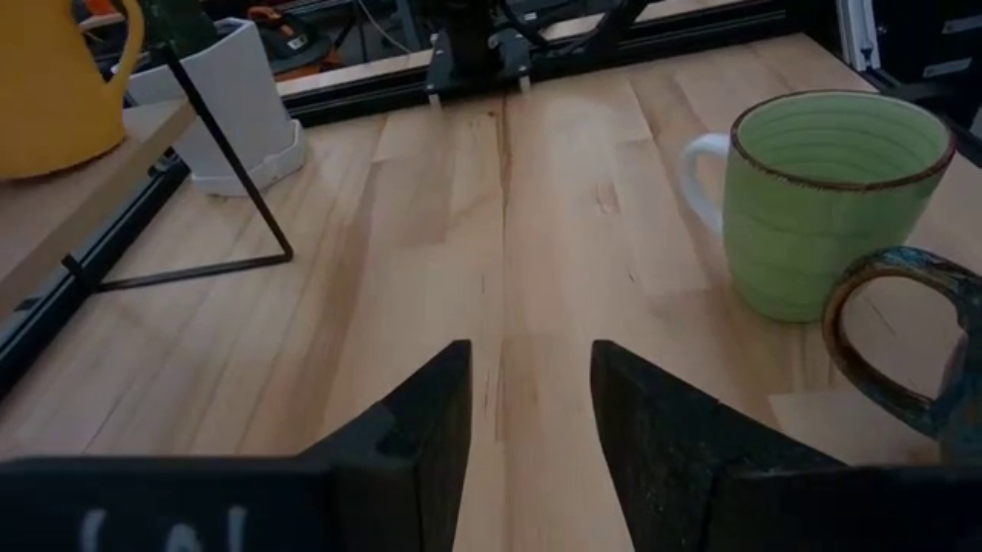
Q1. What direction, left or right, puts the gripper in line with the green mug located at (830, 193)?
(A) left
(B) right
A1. B

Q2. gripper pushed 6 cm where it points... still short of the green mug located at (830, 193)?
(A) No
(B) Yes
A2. B

